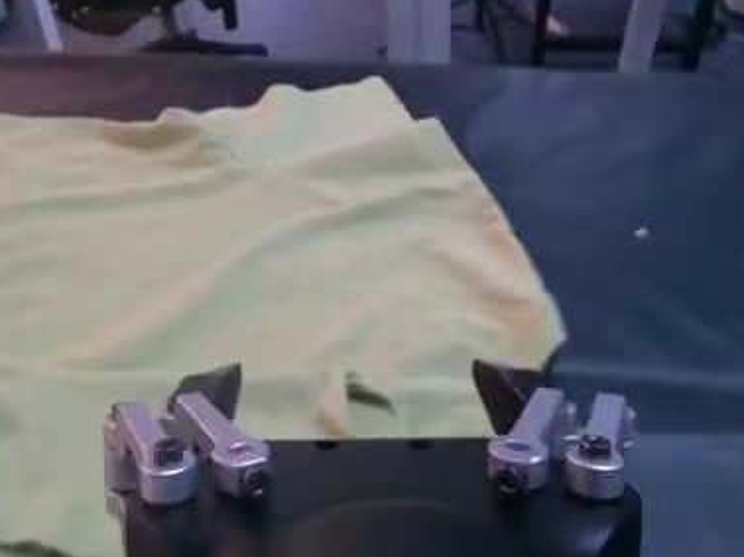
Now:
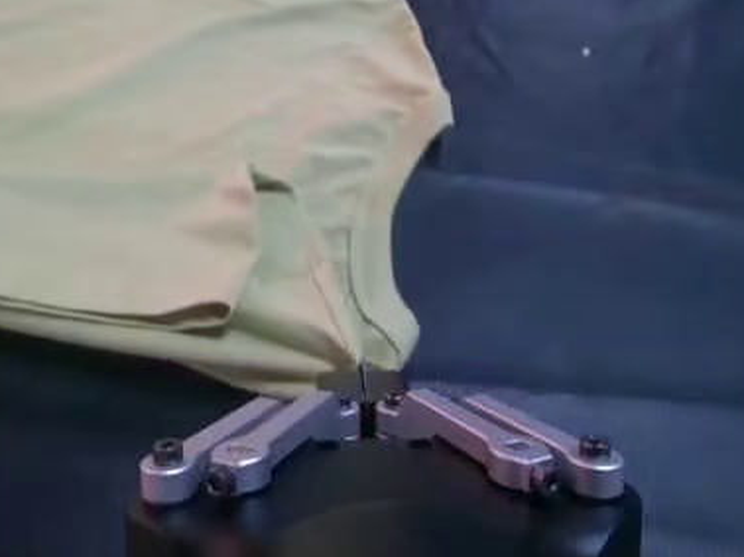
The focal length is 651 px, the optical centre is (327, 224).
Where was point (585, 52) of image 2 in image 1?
[640, 229]
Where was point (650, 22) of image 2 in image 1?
[692, 178]
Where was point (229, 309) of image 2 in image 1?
out of view
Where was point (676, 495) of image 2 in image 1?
out of view
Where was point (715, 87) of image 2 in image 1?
out of view
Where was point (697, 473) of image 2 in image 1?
out of view
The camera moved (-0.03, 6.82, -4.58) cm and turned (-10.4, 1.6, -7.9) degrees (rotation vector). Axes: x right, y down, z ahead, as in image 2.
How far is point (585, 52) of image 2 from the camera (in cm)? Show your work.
In image 1: (640, 229)
Lens distortion: small
Without the rotation = (640, 229) rotated by (10.4, -1.6, 7.9) degrees = (625, 153)
Parallax in y = 153 - 52 = 101 px
Pixels from centre = 153 - 224 = -71 px
Depth = (focal length * move down - pixels from centre * move ahead) / parallax = (651 * 6.82 - (-71) * (-4.58)) / 101 = (4439.82 - 325.18) / 101 = 4114.64 / 101 = 40.7 cm
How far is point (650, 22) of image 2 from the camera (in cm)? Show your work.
In image 1: (692, 178)
Lens distortion: small
Without the rotation = (692, 178) rotated by (10.4, -1.6, 7.9) degrees = (687, 109)
Parallax in y = 109 - 22 = 87 px
Pixels from centre = 109 - 224 = -115 px
Depth = (focal length * move down - pixels from centre * move ahead) / parallax = (651 * 6.82 - (-115) * (-4.58)) / 87 = (4439.82 - 526.7) / 87 = 3913.12 / 87 = 45.0 cm
